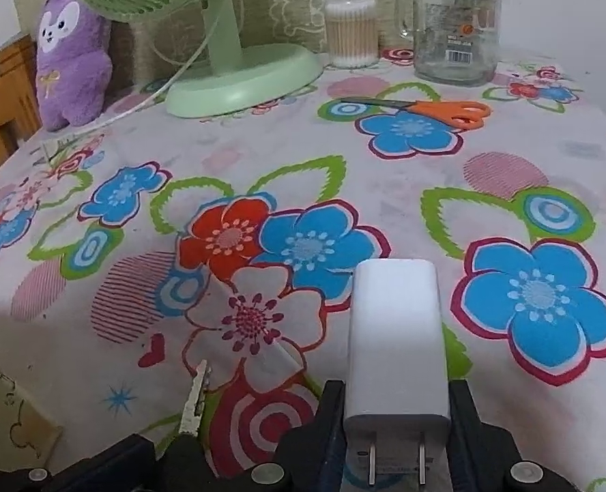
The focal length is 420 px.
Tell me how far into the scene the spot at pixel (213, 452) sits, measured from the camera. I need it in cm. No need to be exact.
Depth: 14 centimeters.

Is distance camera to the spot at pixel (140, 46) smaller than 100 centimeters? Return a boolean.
True

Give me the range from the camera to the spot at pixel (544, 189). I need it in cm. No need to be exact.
Estimated at 22 centimeters.

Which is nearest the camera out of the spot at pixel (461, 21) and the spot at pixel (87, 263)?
The spot at pixel (87, 263) is the nearer one.

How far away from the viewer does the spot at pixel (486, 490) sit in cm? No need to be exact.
It's about 6 centimeters away.

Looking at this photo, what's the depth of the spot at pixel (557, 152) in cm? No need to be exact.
Roughly 25 centimeters from the viewpoint.

